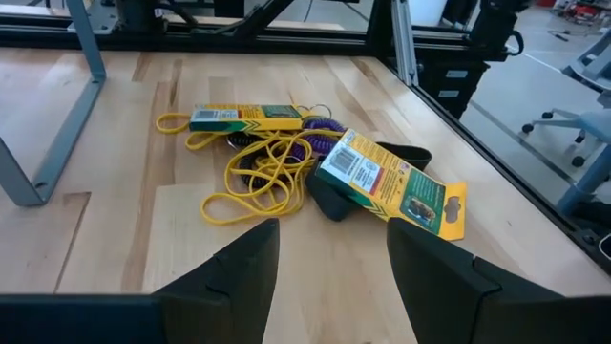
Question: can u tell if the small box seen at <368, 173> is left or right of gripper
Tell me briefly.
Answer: Easy: right.

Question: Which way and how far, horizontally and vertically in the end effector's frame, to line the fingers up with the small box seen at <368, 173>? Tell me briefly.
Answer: Shift 3.5 centimeters right and 2.4 centimeters down.

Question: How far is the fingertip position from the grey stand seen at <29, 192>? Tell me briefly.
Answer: The gap is 21.0 centimeters.

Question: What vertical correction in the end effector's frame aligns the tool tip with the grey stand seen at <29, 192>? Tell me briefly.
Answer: Shift 2.3 centimeters down.

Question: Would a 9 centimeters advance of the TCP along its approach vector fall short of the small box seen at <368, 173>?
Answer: Yes.

